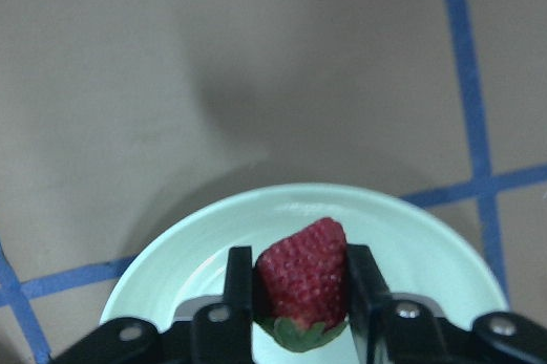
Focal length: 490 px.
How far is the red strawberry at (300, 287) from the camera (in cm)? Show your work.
True size ≈ 3.5 cm
Edges: (300, 232), (301, 351)
Size in pixels = √((301 - 300)² + (351 - 232)²) = 119 px
Distance from the camera = focal length × true size / size in pixels = 490 × 3.5 / 119 = 14.4 cm
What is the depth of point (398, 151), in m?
0.231
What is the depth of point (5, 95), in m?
0.219
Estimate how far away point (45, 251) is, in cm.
24.0
